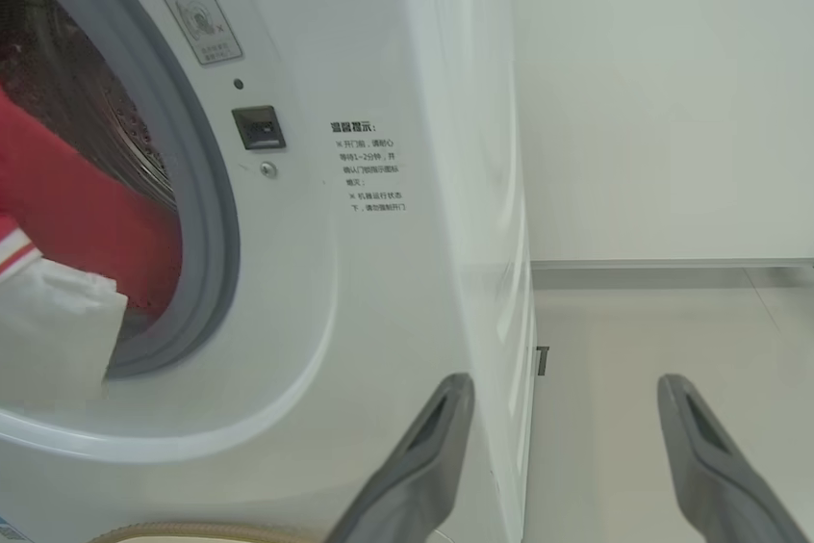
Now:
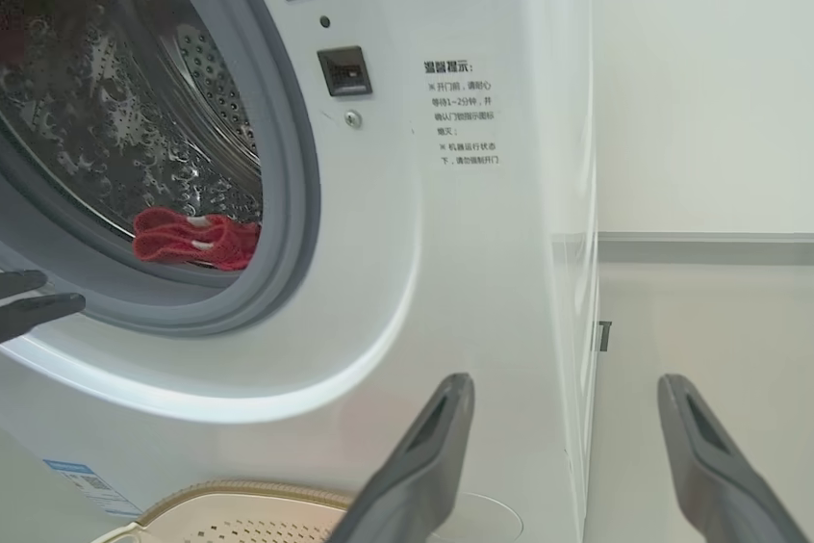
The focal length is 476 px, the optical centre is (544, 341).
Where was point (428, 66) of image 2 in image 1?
[334, 126]
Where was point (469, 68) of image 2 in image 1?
[372, 128]
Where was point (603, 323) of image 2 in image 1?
[541, 347]
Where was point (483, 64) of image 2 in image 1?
[383, 124]
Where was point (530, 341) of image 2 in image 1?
[448, 369]
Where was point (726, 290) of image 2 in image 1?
[656, 313]
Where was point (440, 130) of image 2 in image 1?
[349, 181]
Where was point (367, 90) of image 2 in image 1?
[280, 144]
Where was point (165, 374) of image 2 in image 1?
[83, 415]
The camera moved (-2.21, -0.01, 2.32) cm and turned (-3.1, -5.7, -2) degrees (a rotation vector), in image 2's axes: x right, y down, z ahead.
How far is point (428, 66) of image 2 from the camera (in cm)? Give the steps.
Match in image 1: (334, 126)
Lens distortion: small
With the camera's turn undone = (334, 126) rotated by (3.1, 5.7, 2) degrees = (392, 97)
Parallax in x = 392 − 428 = -36 px
Pixels from centre = 392 − 544 = -152 px
Depth = (focal length × move right − pixels from centre × move ahead) ÷ parallax = (476 × (-2.21) − (-152) × 2.32) ÷ (-36) = (-1051.96 − (-352.64)) ÷ (-36) = -699.32 ÷ (-36) = 19.4 cm
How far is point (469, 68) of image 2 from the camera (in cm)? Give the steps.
Match in image 1: (372, 128)
Lens distortion: small
With the camera's turn undone = (372, 128) rotated by (3.1, 5.7, 2) degrees = (428, 98)
Parallax in x = 428 − 469 = -41 px
Pixels from centre = 428 − 544 = -116 px
Depth = (focal length × move right − pixels from centre × move ahead) ÷ parallax = (476 × (-2.21) − (-116) × 2.32) ÷ (-41) = (-1051.96 − (-269.12)) ÷ (-41) = -782.84 ÷ (-41) = 19.1 cm
